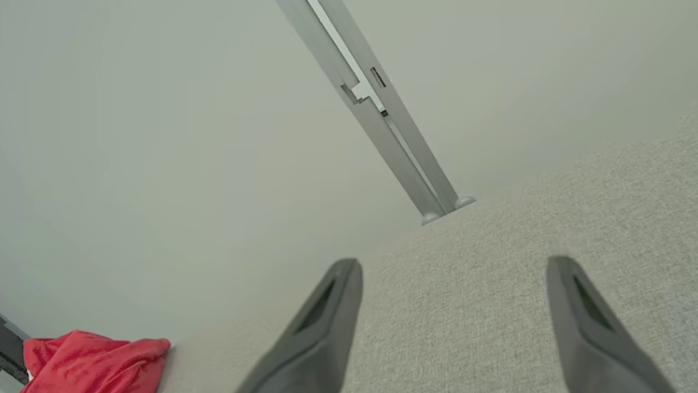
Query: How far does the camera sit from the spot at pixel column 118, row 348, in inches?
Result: Roughly 22.0 inches from the viewpoint.
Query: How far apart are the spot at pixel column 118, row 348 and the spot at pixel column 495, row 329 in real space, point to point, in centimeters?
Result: Looks like 45.8 centimeters.
